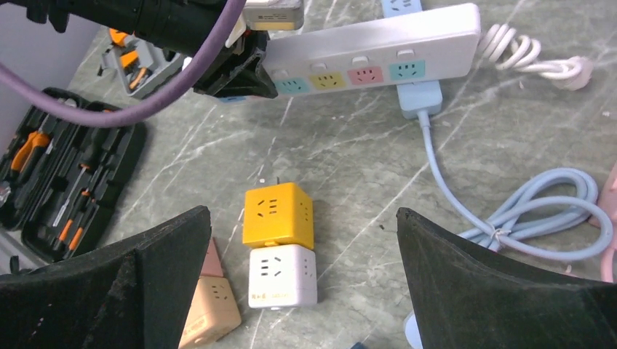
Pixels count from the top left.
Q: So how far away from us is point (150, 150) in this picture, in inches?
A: 19.6
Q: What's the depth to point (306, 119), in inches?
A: 16.2
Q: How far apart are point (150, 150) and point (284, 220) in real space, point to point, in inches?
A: 12.0
